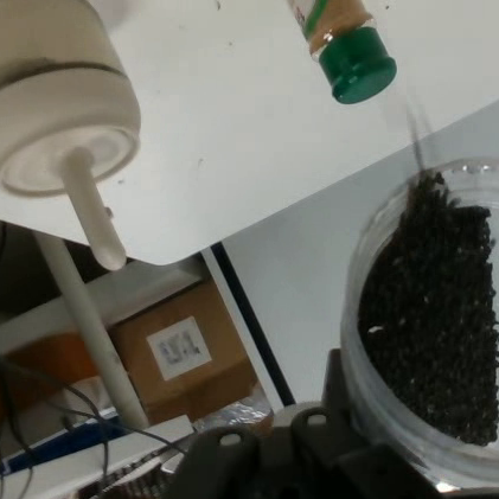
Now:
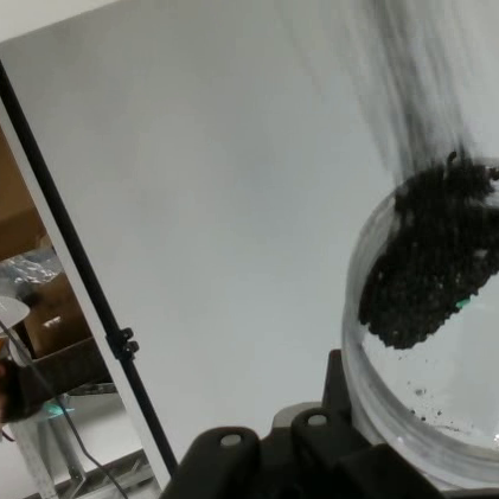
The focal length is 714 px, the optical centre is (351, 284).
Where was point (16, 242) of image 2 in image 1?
[231, 390]
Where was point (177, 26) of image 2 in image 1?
[366, 194]
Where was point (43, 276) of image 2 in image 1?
[254, 417]
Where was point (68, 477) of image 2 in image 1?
out of view
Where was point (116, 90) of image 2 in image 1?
[316, 255]
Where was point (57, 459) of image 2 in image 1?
out of view
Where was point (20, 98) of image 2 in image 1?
[237, 270]
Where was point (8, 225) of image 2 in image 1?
[226, 376]
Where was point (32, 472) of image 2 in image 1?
out of view
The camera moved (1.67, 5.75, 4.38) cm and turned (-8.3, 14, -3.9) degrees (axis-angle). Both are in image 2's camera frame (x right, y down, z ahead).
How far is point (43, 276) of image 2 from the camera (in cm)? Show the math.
Same point in image 1: (254, 417)
Lens distortion: small
Without the rotation = (254, 417) rotated by (8.3, -14, 3.9) degrees = (63, 304)
Shift in y = 304 − 276 = 28 px
Pixels from centre = 304 − 284 = 20 px
Depth = (focal length × move down − pixels from centre × move ahead) ÷ shift = (714 × 5.75 − 20 × 4.38) ÷ 28 = (4105.5 − 87.6) ÷ 28 = 4017.9 ÷ 28 = 143.5 cm
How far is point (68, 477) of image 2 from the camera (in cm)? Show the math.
Same point in image 1: out of view, so can't triangulate
Estimated depth ≈ 395.6 cm
